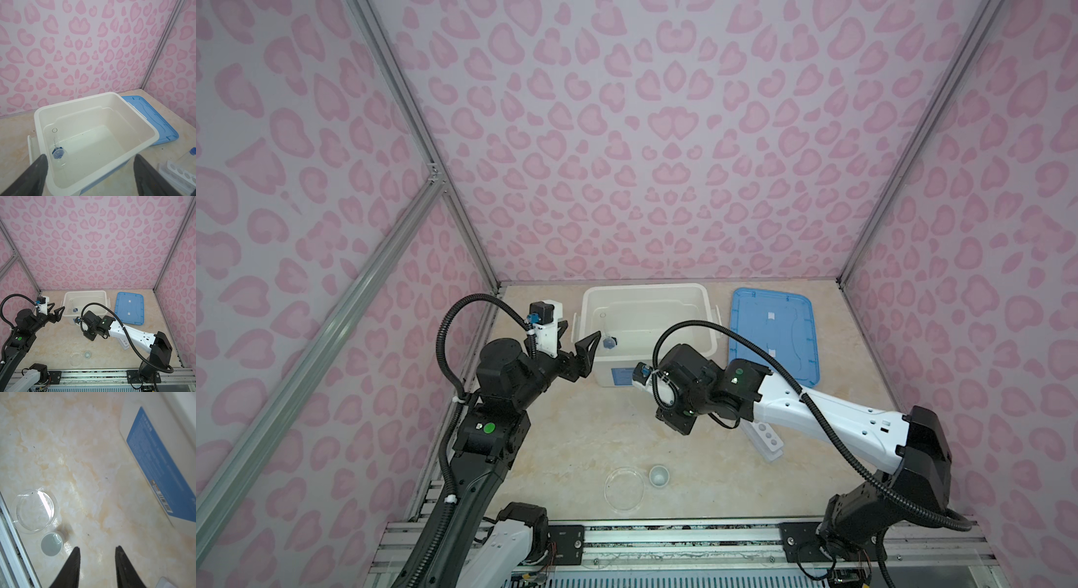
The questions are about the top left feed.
Input: How far must you still advance to be level with the blue-capped test tube near 195,151? Use cm.
Output: 15.2
Input: Does the blue-capped test tube near 195,151 appear on the left or right relative to the tool tip?
Output: right
